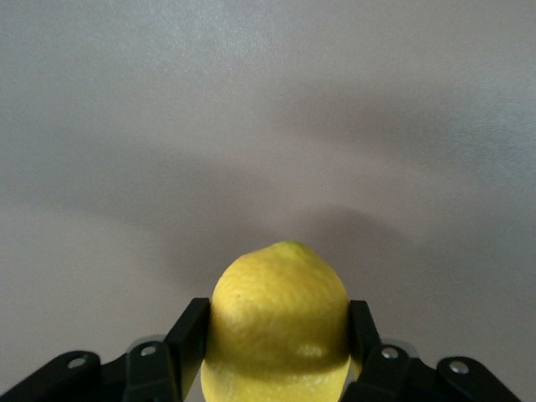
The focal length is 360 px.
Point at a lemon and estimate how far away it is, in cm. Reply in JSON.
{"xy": [276, 349], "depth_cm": 12.4}
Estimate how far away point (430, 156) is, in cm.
21.9
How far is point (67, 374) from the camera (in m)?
0.10
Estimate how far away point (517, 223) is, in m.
0.23
